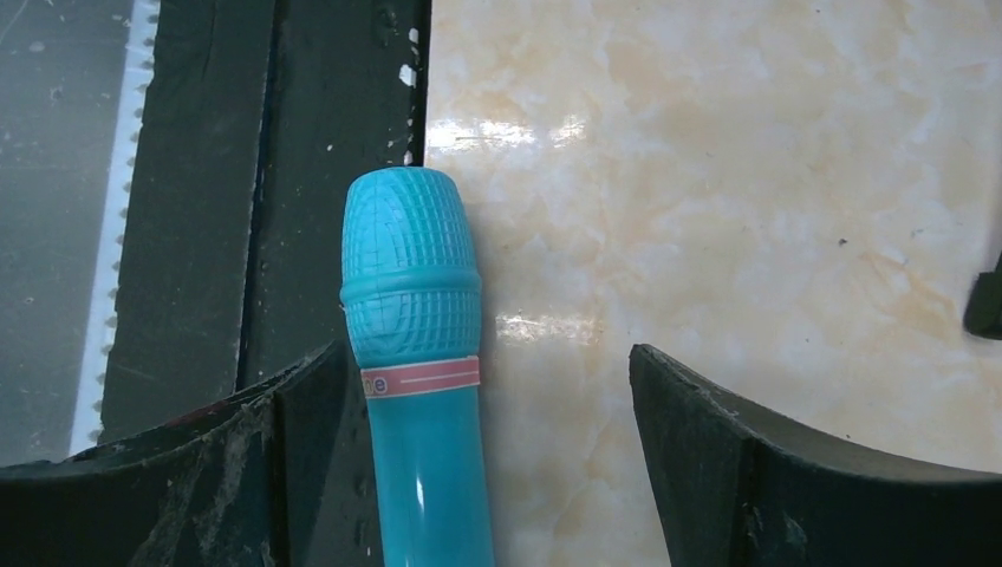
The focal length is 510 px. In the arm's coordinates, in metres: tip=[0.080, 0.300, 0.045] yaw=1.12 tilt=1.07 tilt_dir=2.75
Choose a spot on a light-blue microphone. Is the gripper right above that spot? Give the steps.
Light-blue microphone: at (408, 262)
Spot straight below the gripper: (498, 364)
Offset right in the image: about -0.023 m
Offset up in the image: about 0.027 m
Image right, in the arm's axes = (cos(yaw), sin(yaw)) = (cos(1.12), sin(1.12)) = (0.436, 0.900)
Image up, in the arm's axes = (-sin(yaw), cos(yaw)) = (-0.900, 0.436)
Move = offset right * image right + offset up * image up = -0.023 * (0.436, 0.900) + 0.027 * (-0.900, 0.436) = (-0.034, -0.009) m
Target = tip + move = (0.080, 0.300) + (-0.034, -0.009) = (0.046, 0.291) m
Distance to move = sqrt((-0.034)^2 + (-0.009)^2) = 0.035 m
Lined up (within 0.02 m)? 0.035 >= 0.02, so no
